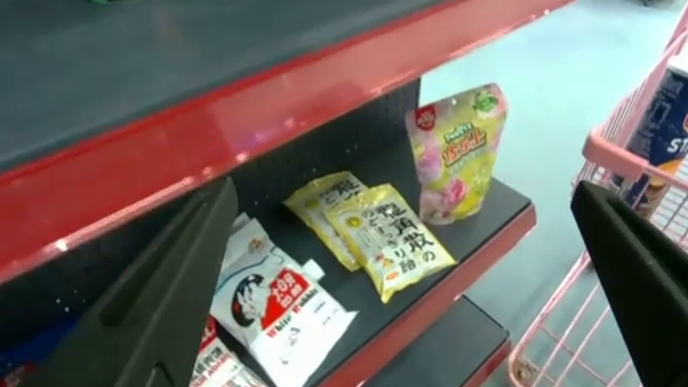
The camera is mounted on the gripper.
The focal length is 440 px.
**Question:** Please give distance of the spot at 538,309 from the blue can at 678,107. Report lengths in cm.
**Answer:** 79.5

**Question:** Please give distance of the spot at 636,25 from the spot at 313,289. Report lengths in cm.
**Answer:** 282.5

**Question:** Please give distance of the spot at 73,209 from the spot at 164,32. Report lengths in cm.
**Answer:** 14.1

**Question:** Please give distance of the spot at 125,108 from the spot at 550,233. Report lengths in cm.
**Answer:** 133.8

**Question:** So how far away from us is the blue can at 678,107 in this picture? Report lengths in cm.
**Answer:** 46.1

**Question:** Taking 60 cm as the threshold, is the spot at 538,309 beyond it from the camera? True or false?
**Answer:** True

